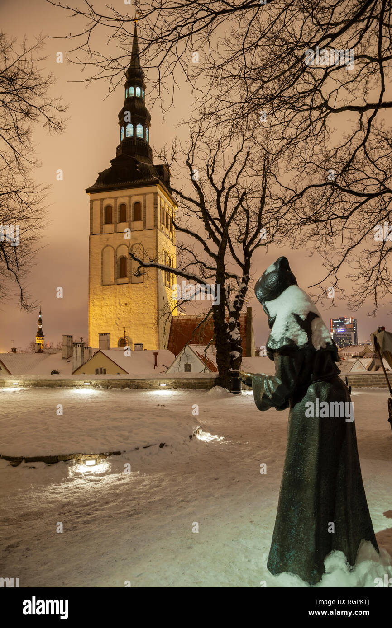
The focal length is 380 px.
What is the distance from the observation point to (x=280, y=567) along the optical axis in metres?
2.71

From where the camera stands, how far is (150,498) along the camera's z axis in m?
4.77

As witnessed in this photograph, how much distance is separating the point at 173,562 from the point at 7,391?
18.8 metres

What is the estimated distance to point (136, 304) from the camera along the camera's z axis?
43.4 metres

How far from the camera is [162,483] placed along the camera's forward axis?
5.41 metres

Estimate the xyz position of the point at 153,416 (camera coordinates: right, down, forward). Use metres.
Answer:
(-1.00, 2.41, 8.91)

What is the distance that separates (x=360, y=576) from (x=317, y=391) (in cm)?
126

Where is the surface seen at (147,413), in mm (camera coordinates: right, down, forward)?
(-1172, 2427, 9195)

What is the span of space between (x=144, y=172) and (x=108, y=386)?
32611mm

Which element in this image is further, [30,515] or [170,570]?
[30,515]

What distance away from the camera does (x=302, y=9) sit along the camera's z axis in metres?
4.03

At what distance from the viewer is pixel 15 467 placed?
6.00 meters

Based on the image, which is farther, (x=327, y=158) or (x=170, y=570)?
(x=327, y=158)

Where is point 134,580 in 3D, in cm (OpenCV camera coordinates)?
(-47, 202, 286)

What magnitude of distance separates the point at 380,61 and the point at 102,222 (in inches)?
1776

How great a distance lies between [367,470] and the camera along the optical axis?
224 inches

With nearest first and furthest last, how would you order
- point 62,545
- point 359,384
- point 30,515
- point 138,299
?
point 62,545
point 30,515
point 359,384
point 138,299

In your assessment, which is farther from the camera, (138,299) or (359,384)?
(138,299)

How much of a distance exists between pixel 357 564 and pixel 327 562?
21 cm

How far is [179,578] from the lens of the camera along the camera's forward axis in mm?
2887

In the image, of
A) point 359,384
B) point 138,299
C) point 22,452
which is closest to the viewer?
point 22,452
